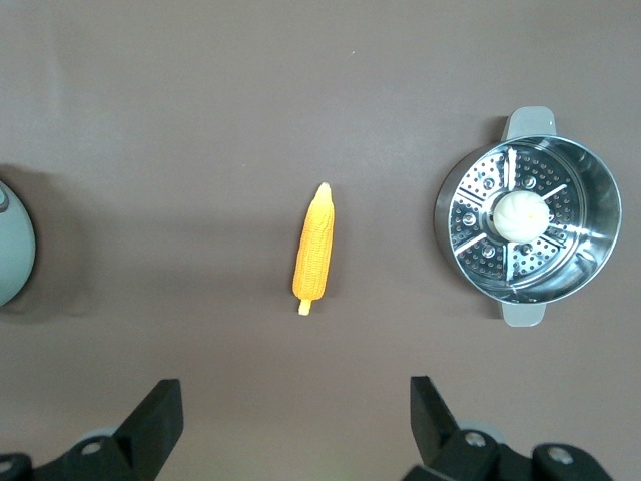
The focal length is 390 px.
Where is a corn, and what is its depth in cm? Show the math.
Location: (314, 251)
Edges: (304, 315), (326, 182)
Span in pixels = √((326 − 304)² + (315 − 182)²) = 135 px
Real span ≈ 20.7 cm
Distance from the camera = focal length × real span / span in pixels = 390 × 20.7 / 135 = 59.8 cm
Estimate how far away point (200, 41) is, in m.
0.574
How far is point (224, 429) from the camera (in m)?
0.666
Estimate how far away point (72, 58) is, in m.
0.583
